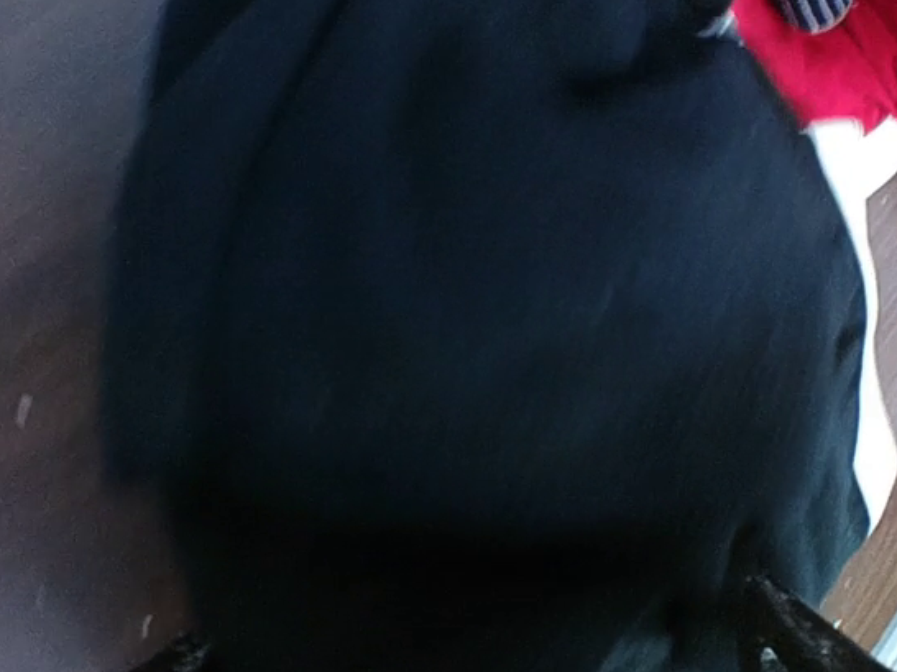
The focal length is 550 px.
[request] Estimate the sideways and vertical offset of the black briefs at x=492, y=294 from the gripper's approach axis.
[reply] 0.005 m to the left and 0.044 m up
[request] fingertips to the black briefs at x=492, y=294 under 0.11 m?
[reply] yes
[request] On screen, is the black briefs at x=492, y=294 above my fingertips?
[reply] yes
